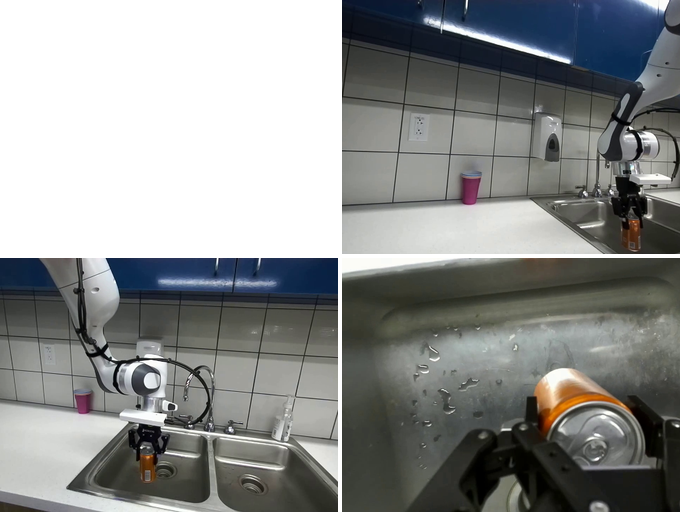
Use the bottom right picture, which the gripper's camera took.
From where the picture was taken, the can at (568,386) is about 166 mm away.
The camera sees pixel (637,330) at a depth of 273 mm.
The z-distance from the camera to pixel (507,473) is 120 mm.
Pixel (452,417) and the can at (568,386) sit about 181 mm from each other.
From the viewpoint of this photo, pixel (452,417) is 309 mm away.
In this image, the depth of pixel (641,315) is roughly 270 mm.
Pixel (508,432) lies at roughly 128 mm from the camera.
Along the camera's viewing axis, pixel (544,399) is 170 mm out.
